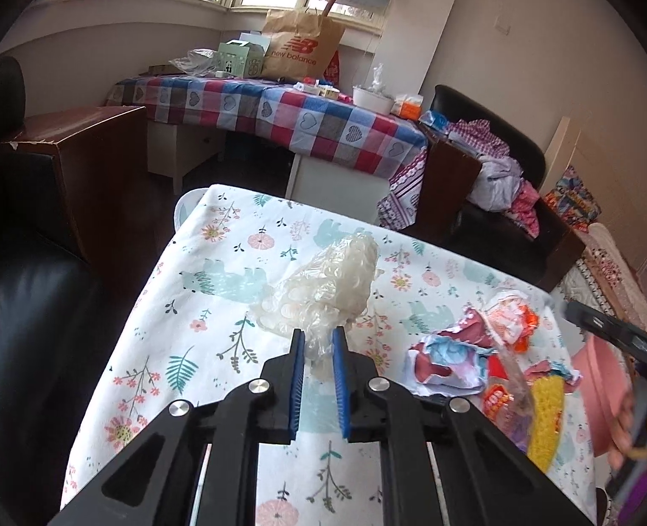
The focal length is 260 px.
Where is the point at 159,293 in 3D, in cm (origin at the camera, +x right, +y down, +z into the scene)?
(-11.8, 2.2, 16.1)

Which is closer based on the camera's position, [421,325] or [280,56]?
[421,325]

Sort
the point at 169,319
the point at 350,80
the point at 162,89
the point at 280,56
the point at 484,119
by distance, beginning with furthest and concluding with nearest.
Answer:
the point at 350,80 > the point at 484,119 > the point at 280,56 > the point at 162,89 > the point at 169,319

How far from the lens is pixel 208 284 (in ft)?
0.612

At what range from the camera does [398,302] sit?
0.758 ft

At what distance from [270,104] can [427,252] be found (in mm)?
742

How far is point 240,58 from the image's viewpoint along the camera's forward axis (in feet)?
2.708

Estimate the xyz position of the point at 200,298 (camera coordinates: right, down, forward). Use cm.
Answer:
(-9.0, 2.6, 17.5)

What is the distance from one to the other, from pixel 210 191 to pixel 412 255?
231mm

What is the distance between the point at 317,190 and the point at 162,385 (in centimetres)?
92.4

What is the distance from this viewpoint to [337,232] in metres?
0.269

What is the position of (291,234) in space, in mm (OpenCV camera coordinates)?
(-31, -28, 254)

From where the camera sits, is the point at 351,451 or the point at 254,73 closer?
the point at 351,451

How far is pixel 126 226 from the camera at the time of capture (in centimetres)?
36.5

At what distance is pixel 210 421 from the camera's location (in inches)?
2.41

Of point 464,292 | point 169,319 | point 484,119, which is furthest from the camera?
point 484,119

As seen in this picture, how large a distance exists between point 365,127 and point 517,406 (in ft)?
2.730

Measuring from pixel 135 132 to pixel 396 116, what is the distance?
997mm

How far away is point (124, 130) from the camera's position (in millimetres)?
276

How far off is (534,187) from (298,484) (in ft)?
5.767

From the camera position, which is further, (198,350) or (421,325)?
(421,325)

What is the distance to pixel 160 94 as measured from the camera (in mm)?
718

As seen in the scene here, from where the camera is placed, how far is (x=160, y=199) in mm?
980
